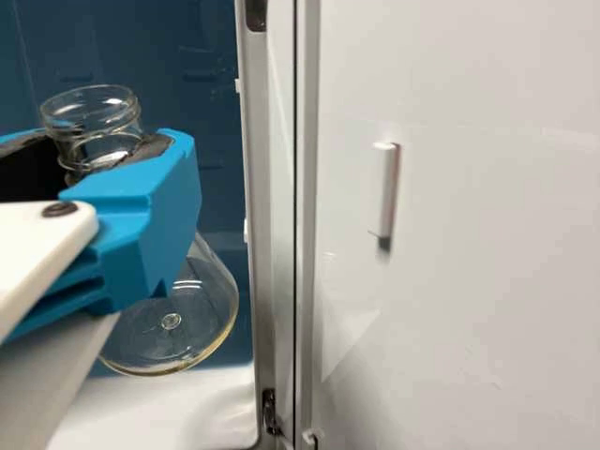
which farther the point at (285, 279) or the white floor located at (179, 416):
the white floor located at (179, 416)
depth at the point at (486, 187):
11 cm
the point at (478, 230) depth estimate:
12 cm
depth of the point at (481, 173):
11 cm
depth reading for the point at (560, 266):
10 cm
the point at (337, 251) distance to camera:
18 cm
